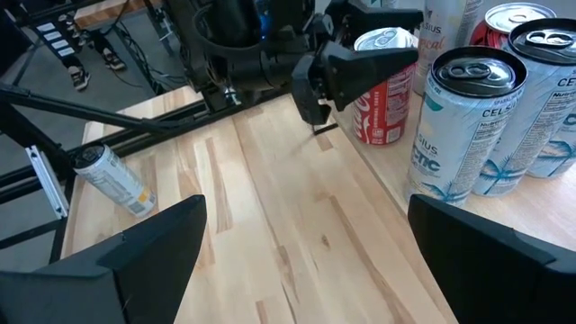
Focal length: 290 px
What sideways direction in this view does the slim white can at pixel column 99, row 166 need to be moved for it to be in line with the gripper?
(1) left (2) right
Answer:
2
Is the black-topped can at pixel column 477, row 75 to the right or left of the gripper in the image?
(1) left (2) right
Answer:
2
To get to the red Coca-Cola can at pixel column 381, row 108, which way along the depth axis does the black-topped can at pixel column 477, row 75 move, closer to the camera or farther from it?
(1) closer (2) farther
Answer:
2
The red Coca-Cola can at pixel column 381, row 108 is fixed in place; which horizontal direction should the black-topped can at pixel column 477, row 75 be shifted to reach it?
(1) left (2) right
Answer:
1
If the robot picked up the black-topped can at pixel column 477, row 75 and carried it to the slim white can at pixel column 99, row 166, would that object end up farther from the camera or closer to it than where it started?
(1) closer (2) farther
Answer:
2
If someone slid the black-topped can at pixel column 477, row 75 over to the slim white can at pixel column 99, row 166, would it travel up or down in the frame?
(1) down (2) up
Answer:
1
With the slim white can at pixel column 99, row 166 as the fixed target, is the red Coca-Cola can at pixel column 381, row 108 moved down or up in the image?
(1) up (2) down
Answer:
2
